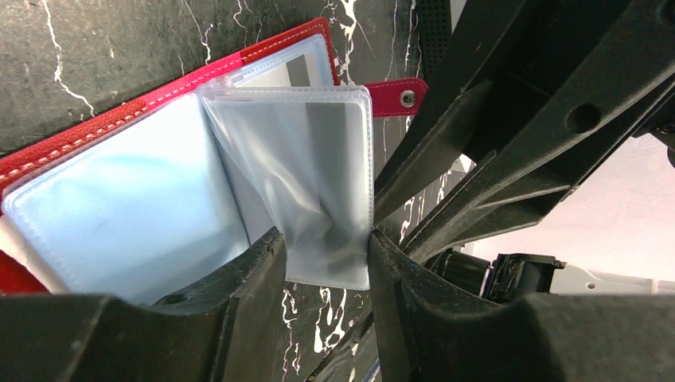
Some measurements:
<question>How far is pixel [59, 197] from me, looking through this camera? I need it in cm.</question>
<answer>Roughly 9.1cm from the viewpoint.</answer>
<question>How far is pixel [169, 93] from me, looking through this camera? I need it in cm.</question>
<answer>Roughly 11.3cm from the viewpoint.</answer>
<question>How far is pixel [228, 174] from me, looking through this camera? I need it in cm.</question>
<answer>Roughly 13.5cm from the viewpoint.</answer>
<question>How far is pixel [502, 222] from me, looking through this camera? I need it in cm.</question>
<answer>Roughly 15.3cm from the viewpoint.</answer>
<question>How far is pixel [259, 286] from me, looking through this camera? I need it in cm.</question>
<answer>Roughly 9.2cm from the viewpoint.</answer>
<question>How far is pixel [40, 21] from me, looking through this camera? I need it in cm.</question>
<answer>Roughly 8.4cm from the viewpoint.</answer>
